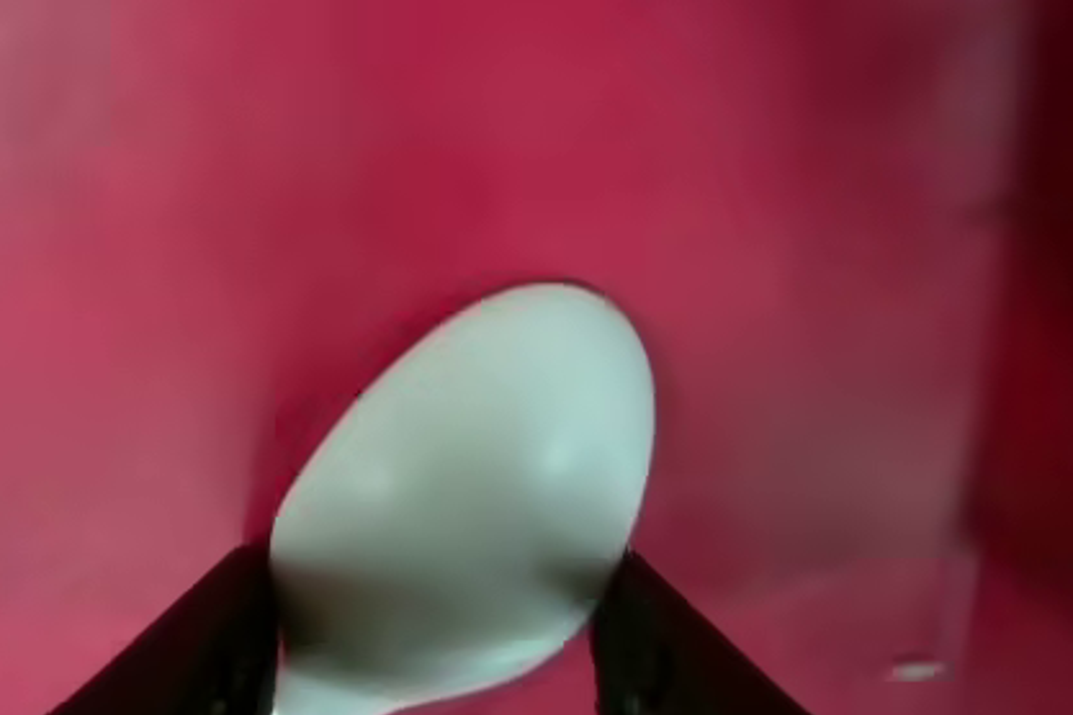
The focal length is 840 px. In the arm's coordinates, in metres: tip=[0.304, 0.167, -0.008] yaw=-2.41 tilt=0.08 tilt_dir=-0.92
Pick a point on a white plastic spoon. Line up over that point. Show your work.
White plastic spoon: pixel (459, 507)
Going straight down, the gripper lands at: (430, 583)
Gap right in the picture ≈ 0.003 m
Gap up in the picture ≈ 0.014 m
Picture right, in the arm's axes = (cos(yaw), sin(yaw)) = (cos(-2.41), sin(-2.41)) = (-0.744, -0.668)
Picture up, in the arm's axes = (-sin(yaw), cos(yaw)) = (0.668, -0.744)
Move = gap right · picture right + gap up · picture up = 0.003 · (-0.744, -0.668) + 0.014 · (0.668, -0.744) = (0.007, -0.012) m
New position = tip + move = (0.304, 0.167) + (0.007, -0.012) = (0.311, 0.155) m
Distance to move = √(0.007² + (-0.012)²) = 0.014 m
Lined up before moving (within 0.02 m)? 0.014 < 0.02, so yes
